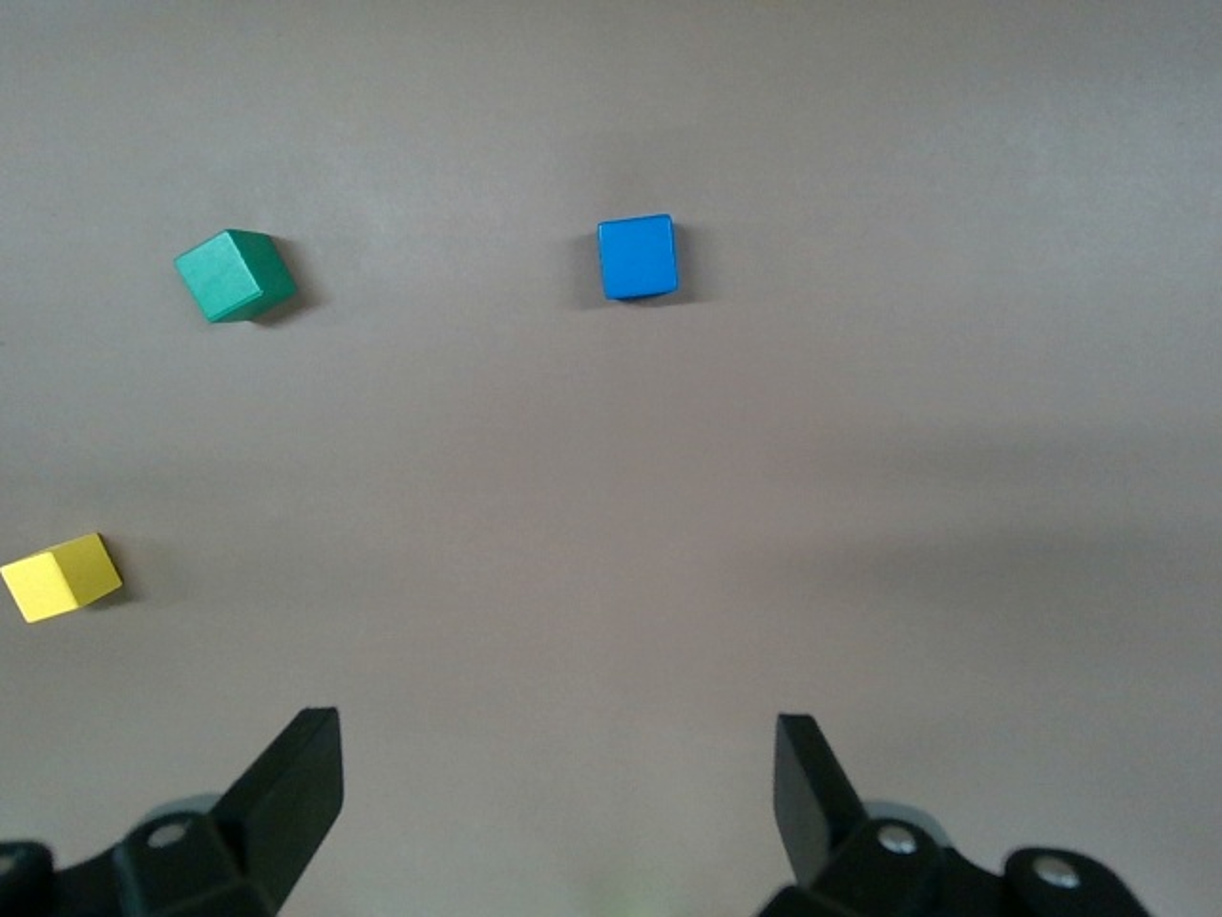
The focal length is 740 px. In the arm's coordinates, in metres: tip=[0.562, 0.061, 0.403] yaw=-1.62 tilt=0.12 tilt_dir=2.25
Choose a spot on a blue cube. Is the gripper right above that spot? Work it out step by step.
Blue cube: pixel (636, 256)
Where the gripper would land: (644, 435)
Error right in the image ≈ -0.002 m
Error up in the image ≈ 0.127 m
Image right, in the arm's axes = (cos(yaw), sin(yaw)) = (cos(-1.62), sin(-1.62)) = (-0.049, -0.999)
Image up, in the arm's axes = (-sin(yaw), cos(yaw)) = (0.999, -0.049)
Move = error right × image right + error up × image up = -0.002 × (-0.049, -0.999) + 0.127 × (0.999, -0.049) = (0.127, -0.004) m
New position = tip + move = (0.562, 0.061) + (0.127, -0.004) = (0.689, 0.057) m
Length of the move = √(0.127² + (-0.004)²) = 0.127 m
Lined up (within 0.02 m)? 0.127 ≥ 0.02, so no
